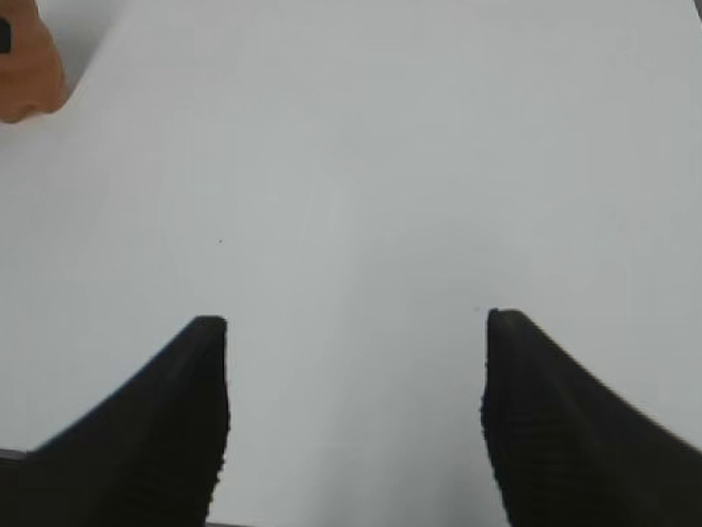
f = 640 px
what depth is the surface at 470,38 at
53.7 cm
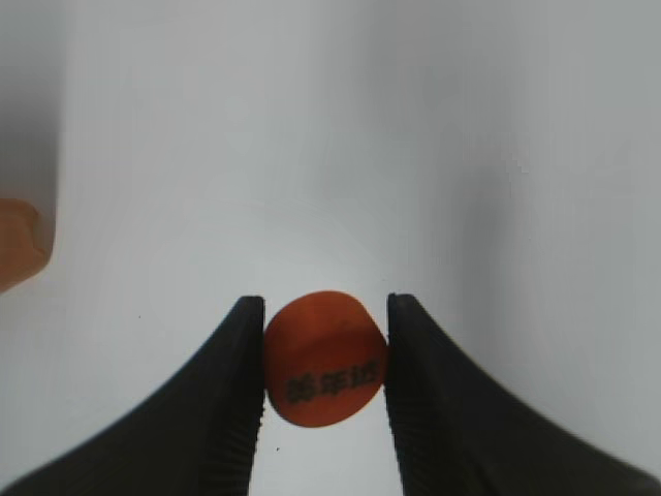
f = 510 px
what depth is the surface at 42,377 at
30.2 cm
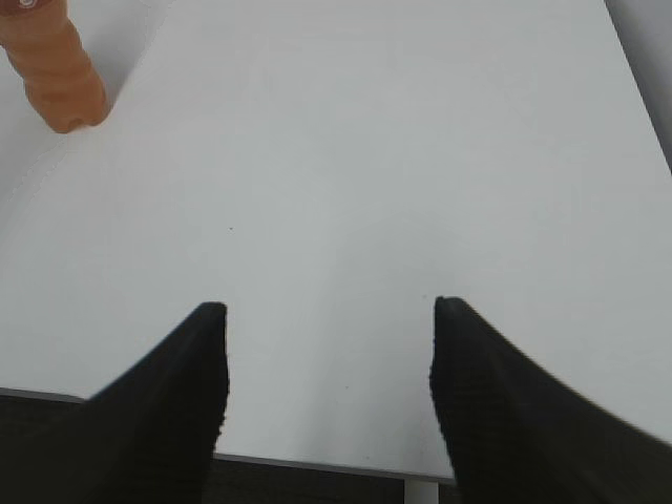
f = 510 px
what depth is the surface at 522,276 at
38.8 cm
